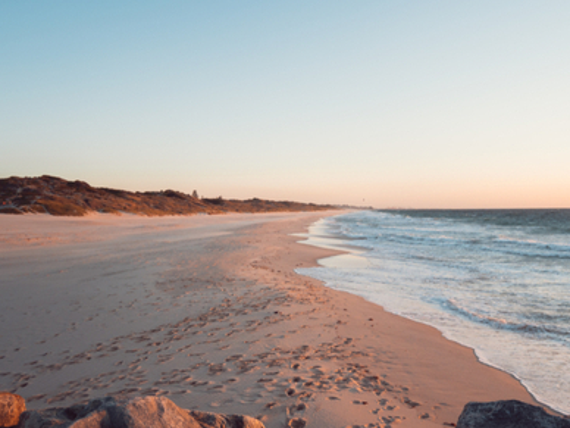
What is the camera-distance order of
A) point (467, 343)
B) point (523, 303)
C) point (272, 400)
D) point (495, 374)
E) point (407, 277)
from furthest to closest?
point (407, 277) > point (523, 303) > point (467, 343) > point (495, 374) > point (272, 400)

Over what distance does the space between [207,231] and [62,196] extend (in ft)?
126

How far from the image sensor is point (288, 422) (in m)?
4.51

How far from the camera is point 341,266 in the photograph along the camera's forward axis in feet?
56.4

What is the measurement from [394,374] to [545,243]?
26.4 meters

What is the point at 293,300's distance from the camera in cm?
1050

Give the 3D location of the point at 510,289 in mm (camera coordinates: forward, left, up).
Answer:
(11994, -6568, -2197)

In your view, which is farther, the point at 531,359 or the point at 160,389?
the point at 531,359

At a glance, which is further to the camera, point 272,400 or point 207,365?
point 207,365

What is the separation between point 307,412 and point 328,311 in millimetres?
4951

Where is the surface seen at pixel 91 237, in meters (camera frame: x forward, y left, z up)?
(27.98, 11.07, -1.45)

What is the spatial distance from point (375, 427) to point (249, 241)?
22322 millimetres

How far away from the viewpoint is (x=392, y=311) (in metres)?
9.82

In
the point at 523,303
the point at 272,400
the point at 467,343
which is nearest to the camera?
the point at 272,400

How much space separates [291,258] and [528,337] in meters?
13.0

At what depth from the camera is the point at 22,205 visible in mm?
52200

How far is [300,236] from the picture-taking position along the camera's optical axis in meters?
34.8

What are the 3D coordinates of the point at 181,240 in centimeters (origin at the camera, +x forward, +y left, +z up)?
(2695, 582, -160)

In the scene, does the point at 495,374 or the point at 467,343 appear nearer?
the point at 495,374

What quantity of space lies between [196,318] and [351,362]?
11.5ft

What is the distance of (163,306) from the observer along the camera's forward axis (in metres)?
9.67

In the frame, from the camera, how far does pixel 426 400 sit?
5.13m

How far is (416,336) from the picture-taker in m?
7.83
